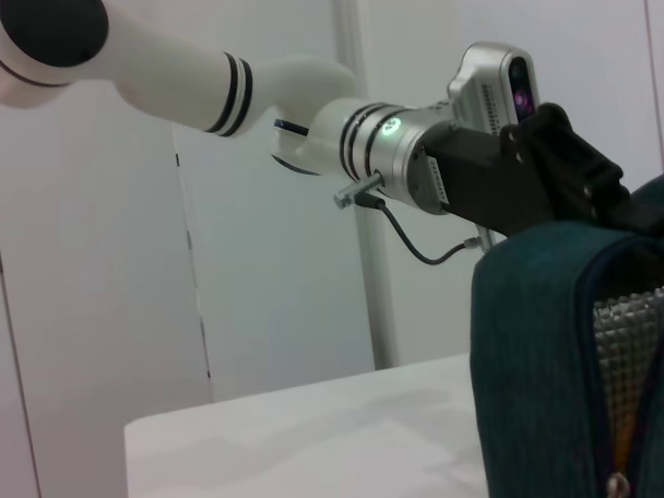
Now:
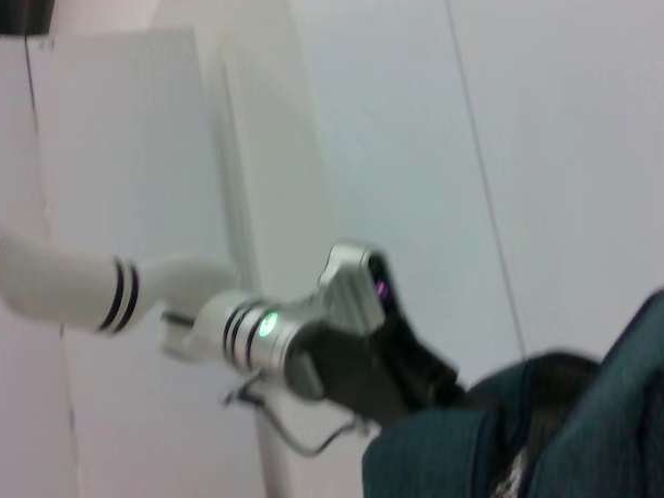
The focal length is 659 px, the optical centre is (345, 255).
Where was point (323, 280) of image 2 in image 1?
[454, 86]
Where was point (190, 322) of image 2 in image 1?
[304, 131]
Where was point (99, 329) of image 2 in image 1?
[213, 130]
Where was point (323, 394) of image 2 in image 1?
[447, 208]
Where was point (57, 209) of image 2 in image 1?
[169, 30]
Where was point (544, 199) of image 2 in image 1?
out of view
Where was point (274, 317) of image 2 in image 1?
[397, 121]
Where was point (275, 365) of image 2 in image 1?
[397, 171]
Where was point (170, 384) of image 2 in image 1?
[280, 216]
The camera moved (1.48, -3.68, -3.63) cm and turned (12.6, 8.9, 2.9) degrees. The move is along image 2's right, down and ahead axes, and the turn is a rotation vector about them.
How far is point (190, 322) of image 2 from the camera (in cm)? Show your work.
In image 1: (304, 131)
Lens distortion: small
With the camera's turn undone = (304, 131) rotated by (-12.6, -8.9, -2.9) degrees = (198, 281)
Parallax in y = 281 - 322 = -41 px
Pixels from centre = 281 - 255 = 26 px
Depth = (focal length × move down - pixels from centre × move ahead) / parallax = (659 × (-3.68) - 26 × (-3.63)) / (-41) = (-2425.12 - (-94.38)) / (-41) = -2330.74 / (-41) = 56.8 cm
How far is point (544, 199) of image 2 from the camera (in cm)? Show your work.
In image 1: out of view, so can't triangulate
Depth ≈ 70.1 cm
